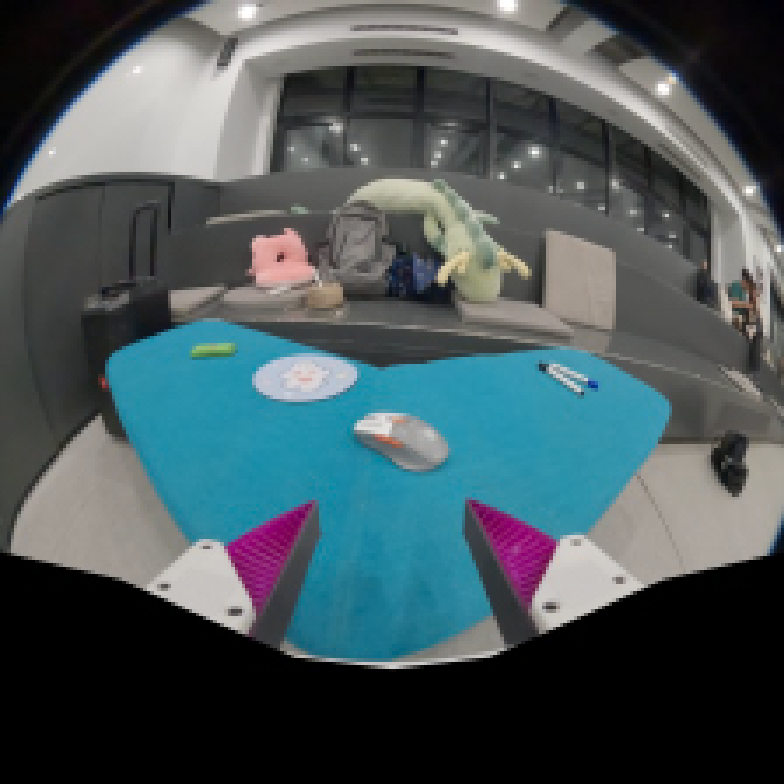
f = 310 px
<question>What's the actual width across the mouse?</question>
<answer>About 2.3 inches across.</answer>
<question>What's your best estimate of how long the mouse is?</question>
<answer>Around 4.2 inches, longest side.</answer>
